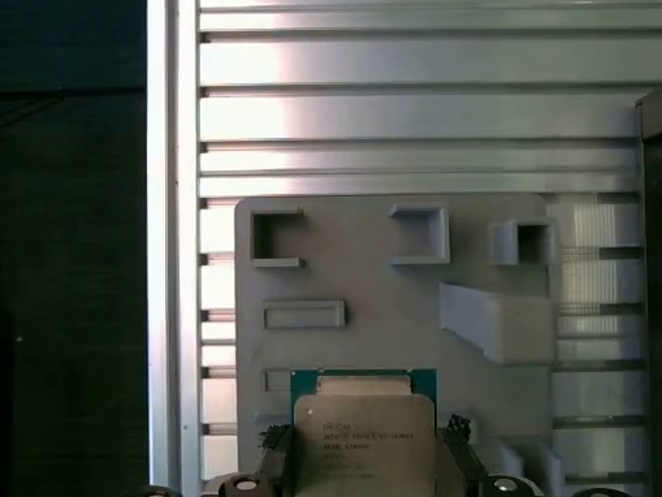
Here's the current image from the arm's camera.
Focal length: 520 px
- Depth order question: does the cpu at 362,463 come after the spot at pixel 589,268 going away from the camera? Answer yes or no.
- no
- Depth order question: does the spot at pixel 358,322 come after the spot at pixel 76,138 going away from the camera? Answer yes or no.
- no
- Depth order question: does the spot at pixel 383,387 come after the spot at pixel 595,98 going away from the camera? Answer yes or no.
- no
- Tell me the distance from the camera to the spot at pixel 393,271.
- It's roughly 14.0 inches from the lens.
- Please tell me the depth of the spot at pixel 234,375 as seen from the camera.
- It's about 14.3 inches away.
